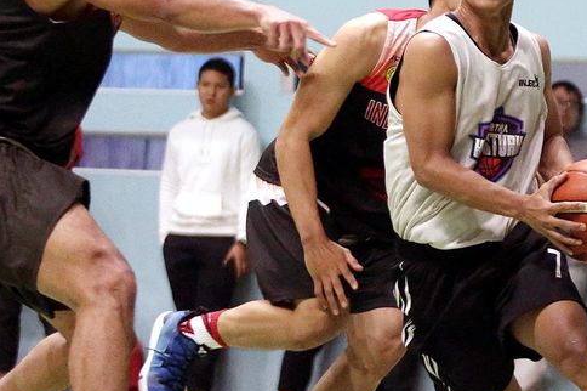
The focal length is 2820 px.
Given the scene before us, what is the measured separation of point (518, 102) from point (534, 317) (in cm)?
68

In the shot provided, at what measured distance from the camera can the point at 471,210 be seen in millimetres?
8187

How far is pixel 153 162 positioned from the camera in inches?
721

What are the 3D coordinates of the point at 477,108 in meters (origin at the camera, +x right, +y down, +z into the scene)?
(0.52, -0.25, 8.03)

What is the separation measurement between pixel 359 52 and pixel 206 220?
309 inches

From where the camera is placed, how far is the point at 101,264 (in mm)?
7515

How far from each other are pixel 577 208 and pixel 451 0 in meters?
2.01

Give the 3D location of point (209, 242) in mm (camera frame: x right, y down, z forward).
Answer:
(-507, 281, 16974)

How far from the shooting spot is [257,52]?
8091 mm

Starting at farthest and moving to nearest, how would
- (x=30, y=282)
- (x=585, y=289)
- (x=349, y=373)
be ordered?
(x=585, y=289) → (x=349, y=373) → (x=30, y=282)

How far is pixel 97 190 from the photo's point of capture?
18278mm

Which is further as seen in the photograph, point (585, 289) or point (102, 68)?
point (585, 289)

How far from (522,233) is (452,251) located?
0.22 m

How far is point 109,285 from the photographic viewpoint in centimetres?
749

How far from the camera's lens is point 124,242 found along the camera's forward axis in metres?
18.2

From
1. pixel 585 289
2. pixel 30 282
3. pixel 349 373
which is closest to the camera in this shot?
pixel 30 282

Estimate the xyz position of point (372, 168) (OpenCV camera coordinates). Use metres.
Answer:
(0.27, -0.09, 9.75)

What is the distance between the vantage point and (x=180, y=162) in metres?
17.2

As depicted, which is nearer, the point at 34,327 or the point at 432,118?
the point at 432,118

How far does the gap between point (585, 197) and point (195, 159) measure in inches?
373

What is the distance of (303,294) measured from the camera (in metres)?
9.87

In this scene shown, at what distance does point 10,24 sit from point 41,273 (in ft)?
2.61

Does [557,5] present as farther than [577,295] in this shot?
Yes
